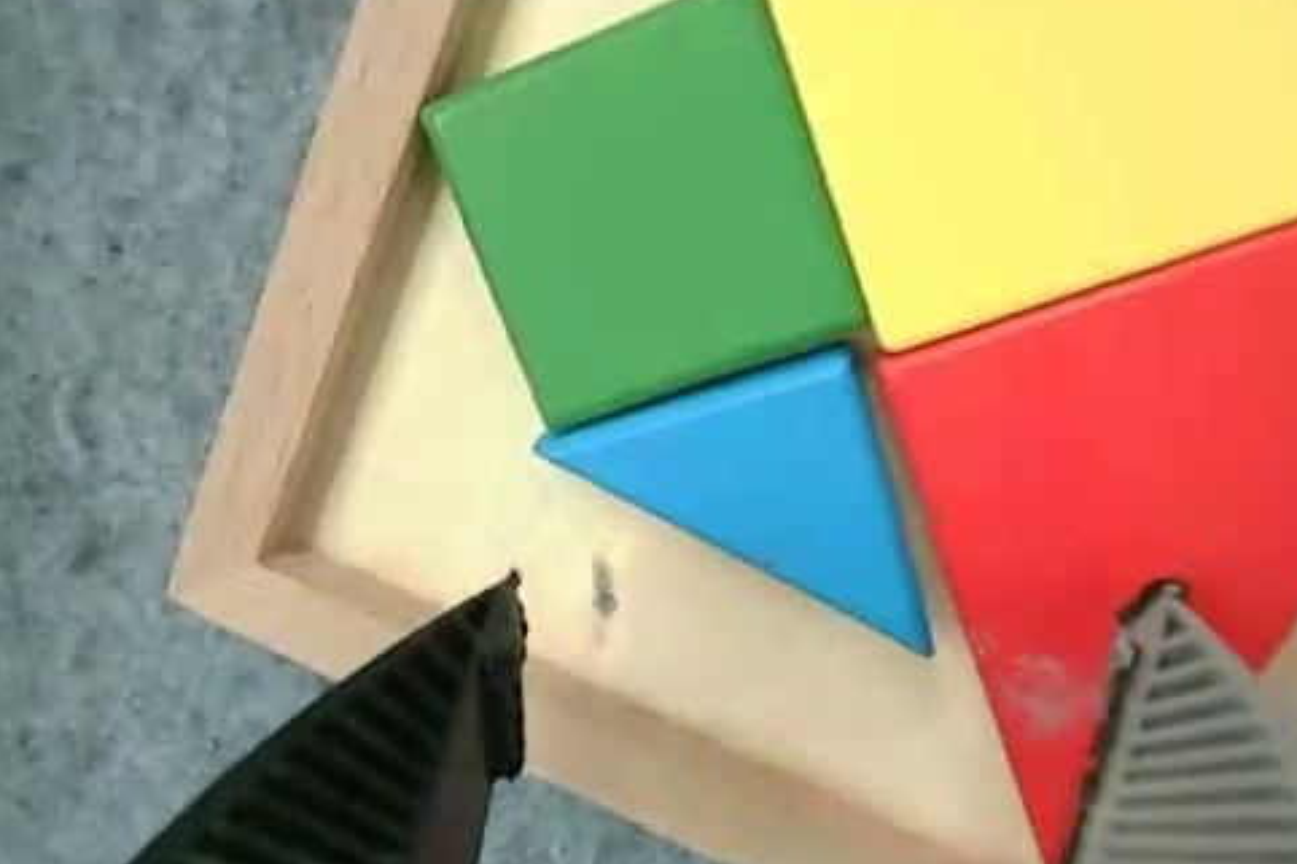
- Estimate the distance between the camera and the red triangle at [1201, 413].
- around 11.7 cm
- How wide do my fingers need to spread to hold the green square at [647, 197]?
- around 3.5 cm
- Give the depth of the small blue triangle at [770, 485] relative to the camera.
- around 12.6 cm
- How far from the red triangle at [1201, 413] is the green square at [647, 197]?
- around 5.7 cm
